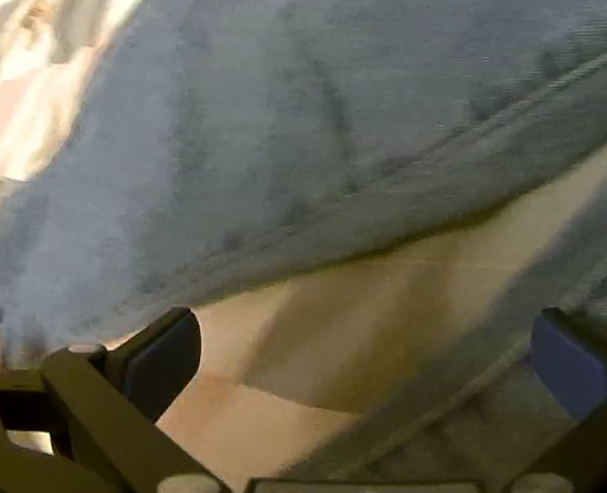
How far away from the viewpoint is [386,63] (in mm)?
226

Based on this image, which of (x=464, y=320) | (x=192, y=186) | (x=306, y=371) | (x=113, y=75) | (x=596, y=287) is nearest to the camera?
(x=596, y=287)

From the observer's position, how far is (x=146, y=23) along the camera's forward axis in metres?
0.35

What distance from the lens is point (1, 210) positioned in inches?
20.73

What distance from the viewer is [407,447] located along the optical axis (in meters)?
0.20

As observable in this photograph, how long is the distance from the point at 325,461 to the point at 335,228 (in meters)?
0.09

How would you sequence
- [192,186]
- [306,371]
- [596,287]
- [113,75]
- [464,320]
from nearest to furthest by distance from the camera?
1. [596,287]
2. [464,320]
3. [306,371]
4. [192,186]
5. [113,75]

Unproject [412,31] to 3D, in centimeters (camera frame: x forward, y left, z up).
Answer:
(21.8, -4.1, 8.3)

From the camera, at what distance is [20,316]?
1.583 feet

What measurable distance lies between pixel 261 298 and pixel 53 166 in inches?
10.93

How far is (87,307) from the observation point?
395 millimetres

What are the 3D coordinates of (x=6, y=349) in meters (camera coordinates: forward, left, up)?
(0.501, 0.274, -0.100)

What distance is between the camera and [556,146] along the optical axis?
0.17 m

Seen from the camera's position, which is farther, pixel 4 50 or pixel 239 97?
pixel 4 50

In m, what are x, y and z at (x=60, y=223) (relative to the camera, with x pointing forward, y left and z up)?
(0.434, 0.187, 0.014)

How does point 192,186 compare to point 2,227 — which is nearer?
point 192,186

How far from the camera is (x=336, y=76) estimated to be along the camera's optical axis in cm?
24.5

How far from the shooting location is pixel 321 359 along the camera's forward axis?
23.4 centimetres

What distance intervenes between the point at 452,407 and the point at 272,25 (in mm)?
190

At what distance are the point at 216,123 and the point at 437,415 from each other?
179 millimetres

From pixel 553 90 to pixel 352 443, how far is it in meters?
0.14

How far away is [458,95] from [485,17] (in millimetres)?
30

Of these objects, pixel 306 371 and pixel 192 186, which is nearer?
pixel 306 371
